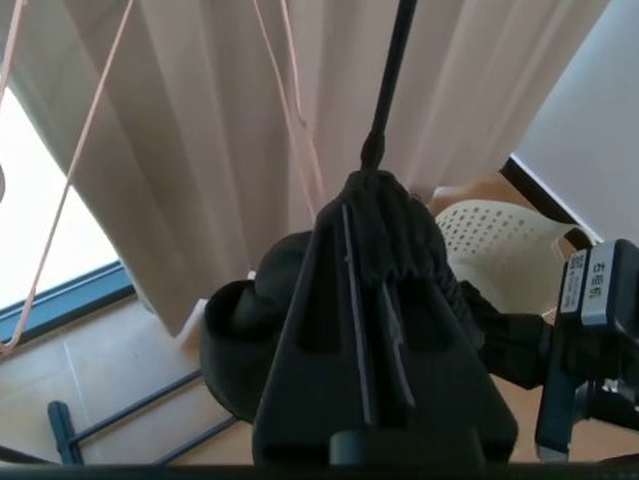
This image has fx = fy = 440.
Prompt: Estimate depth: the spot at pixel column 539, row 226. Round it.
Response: ~128 cm

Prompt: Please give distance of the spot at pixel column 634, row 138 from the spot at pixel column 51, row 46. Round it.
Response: ~147 cm

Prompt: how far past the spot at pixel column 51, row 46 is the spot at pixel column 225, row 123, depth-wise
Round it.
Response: ~30 cm

